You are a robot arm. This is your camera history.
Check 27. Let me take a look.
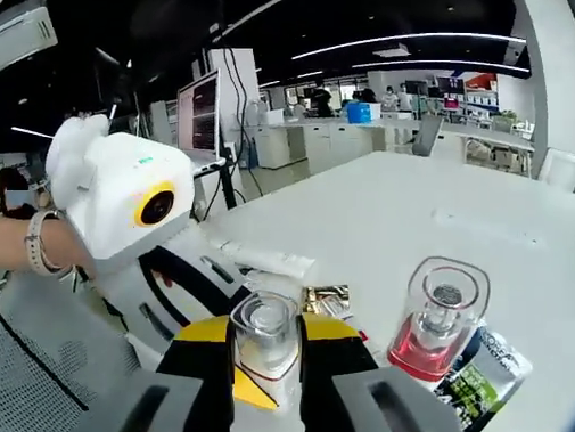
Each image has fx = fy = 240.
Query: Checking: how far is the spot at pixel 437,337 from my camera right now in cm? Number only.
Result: 8.0
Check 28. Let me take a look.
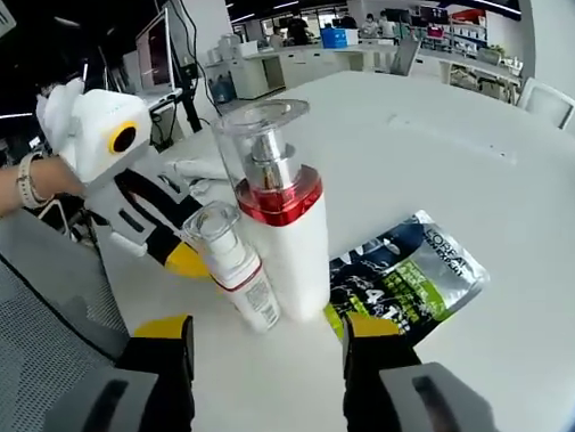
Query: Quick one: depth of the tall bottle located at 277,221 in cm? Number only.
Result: 11.0
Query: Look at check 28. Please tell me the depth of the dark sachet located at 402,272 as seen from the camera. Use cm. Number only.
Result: 20.0
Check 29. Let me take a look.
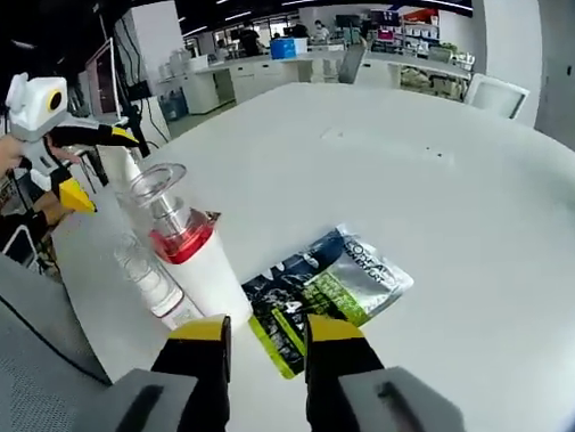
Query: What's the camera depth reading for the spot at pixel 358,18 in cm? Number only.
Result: 363.8
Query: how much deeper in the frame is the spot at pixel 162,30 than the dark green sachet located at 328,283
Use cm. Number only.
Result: 262.5
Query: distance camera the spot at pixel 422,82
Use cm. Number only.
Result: 306.6
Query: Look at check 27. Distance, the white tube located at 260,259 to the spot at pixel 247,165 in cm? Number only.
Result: 376.2
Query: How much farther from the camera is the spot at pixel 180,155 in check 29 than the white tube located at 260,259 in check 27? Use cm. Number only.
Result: 17.8
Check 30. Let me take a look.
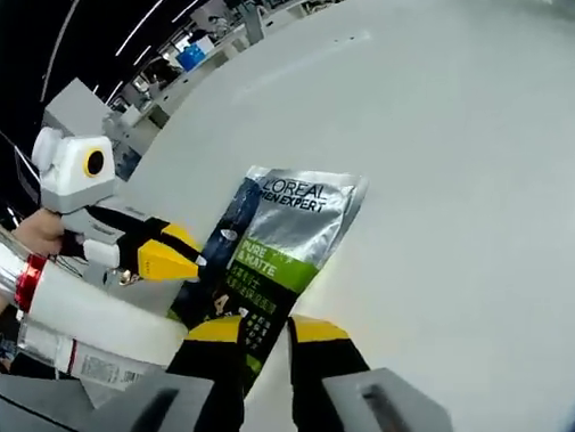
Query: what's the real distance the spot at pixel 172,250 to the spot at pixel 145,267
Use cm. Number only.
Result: 2.6
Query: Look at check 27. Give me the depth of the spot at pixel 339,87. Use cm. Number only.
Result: 487.4
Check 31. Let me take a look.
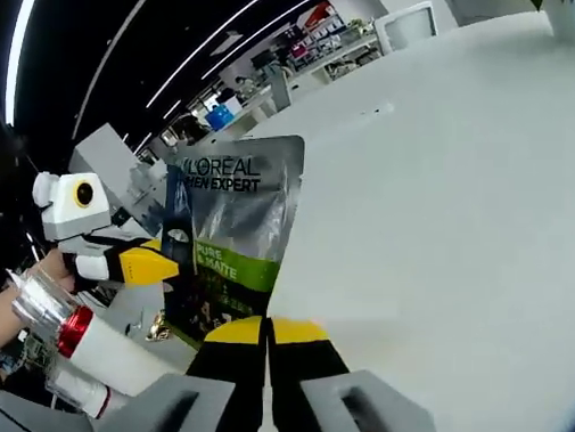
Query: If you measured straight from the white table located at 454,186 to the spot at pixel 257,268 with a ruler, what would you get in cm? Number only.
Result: 17.5
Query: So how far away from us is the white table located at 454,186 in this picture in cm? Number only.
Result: 16.9
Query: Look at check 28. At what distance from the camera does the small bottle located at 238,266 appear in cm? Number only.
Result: 12.6
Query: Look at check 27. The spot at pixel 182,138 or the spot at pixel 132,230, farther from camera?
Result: spot at pixel 182,138
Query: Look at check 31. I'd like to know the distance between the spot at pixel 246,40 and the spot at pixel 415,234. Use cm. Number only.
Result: 581.1
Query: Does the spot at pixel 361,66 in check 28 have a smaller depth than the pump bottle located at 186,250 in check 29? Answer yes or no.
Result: No.
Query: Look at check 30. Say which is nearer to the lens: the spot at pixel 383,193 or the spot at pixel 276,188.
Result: spot at pixel 383,193
